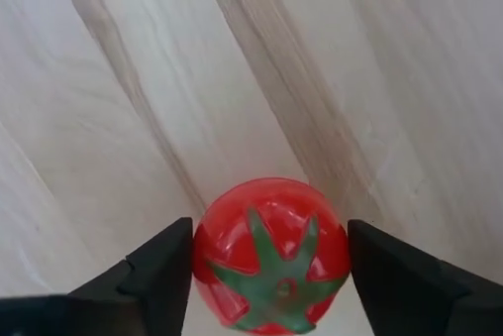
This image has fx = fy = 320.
sideways move needed to align with the red tomato at x=270, y=258? Answer in metres. Answer: I'd say 0.004 m left.
